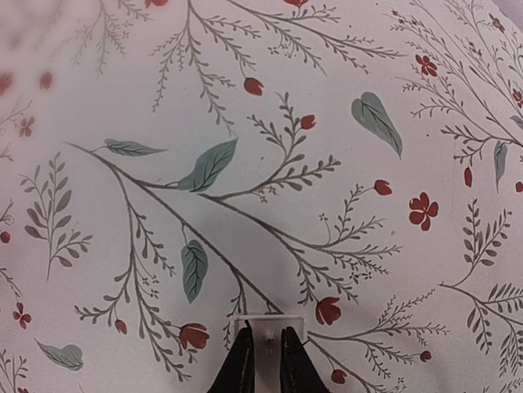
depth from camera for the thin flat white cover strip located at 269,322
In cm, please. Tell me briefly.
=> Approximately 9.9 centimetres.
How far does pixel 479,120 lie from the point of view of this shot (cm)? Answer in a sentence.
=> I'd estimate 12.1 centimetres.
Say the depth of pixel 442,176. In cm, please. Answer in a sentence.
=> I'd estimate 11.3 centimetres.
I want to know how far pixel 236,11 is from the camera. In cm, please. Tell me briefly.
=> Roughly 12.0 centimetres from the viewpoint.
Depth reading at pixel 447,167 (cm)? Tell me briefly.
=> Roughly 11.5 centimetres from the viewpoint.
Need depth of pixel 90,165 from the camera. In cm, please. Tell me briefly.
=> Roughly 10.3 centimetres from the viewpoint.
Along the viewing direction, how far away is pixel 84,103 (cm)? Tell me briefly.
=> Roughly 10.7 centimetres from the viewpoint.
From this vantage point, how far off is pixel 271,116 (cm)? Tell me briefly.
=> Depth: 11.1 centimetres.
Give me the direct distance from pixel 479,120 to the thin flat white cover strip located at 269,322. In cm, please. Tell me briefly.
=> ~15.3 centimetres
